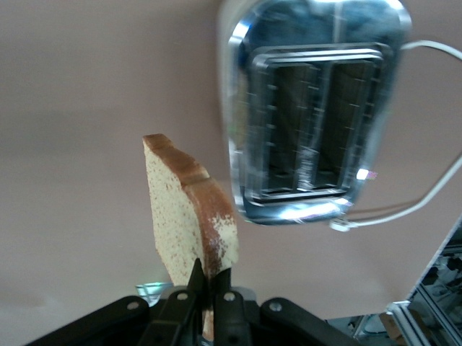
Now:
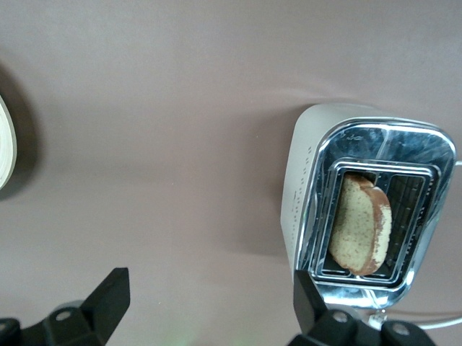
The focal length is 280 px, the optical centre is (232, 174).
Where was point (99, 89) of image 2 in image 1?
out of view
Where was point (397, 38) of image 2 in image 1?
out of view
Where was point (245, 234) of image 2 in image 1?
hidden
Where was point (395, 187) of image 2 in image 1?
[340, 81]
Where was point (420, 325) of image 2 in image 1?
[377, 218]
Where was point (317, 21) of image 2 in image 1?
out of view
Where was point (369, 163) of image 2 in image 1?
[300, 52]
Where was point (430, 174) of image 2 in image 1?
[376, 56]
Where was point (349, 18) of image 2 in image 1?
out of view
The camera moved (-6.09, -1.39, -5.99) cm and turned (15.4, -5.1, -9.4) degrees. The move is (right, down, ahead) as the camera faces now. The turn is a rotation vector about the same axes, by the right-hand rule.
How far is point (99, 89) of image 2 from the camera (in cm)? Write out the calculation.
Match in image 1: out of view, so can't triangulate
Estimated depth ≈ 45.8 cm
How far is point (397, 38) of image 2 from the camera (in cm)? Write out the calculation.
Match in image 1: out of view, so can't triangulate
Estimated depth ≈ 41.3 cm
